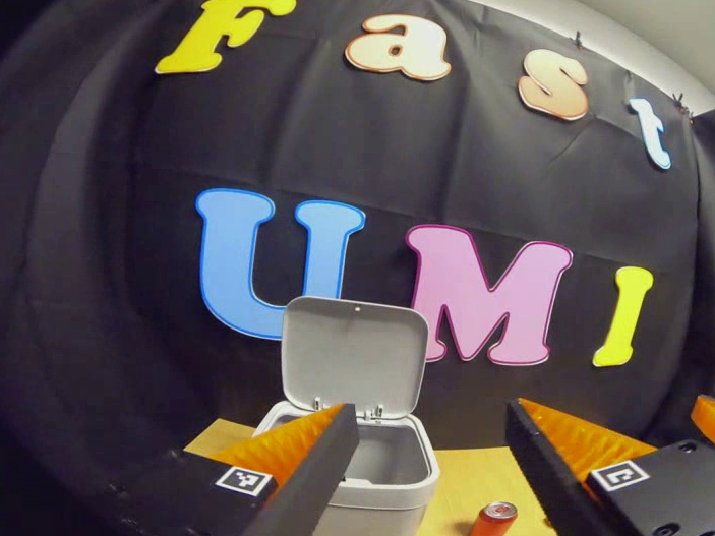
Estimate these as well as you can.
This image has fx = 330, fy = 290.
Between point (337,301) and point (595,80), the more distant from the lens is point (595,80).
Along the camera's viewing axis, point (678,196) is 555 millimetres out.
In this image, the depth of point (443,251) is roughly 593 millimetres.
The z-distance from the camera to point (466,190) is 583 millimetres.
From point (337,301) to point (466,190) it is 361 millimetres.
